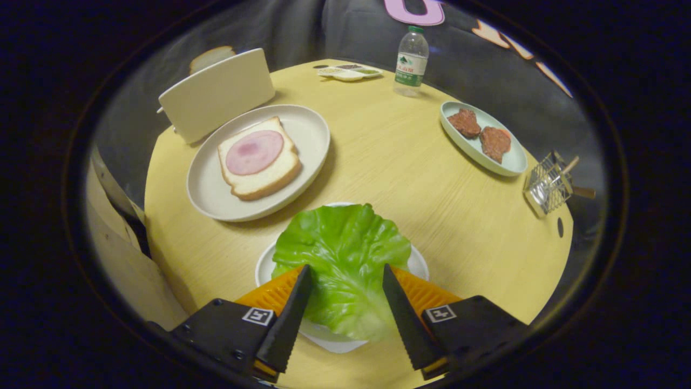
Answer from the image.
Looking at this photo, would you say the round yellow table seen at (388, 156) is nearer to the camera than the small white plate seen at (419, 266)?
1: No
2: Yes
1
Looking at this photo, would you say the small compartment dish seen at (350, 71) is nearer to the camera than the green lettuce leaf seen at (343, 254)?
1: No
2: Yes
1
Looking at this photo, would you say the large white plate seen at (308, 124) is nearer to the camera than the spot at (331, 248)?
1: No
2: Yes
1
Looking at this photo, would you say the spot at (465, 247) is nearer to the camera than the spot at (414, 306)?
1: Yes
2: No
2
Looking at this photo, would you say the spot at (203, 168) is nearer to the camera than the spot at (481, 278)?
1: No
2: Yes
1
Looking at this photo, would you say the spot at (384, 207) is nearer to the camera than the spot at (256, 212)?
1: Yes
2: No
2
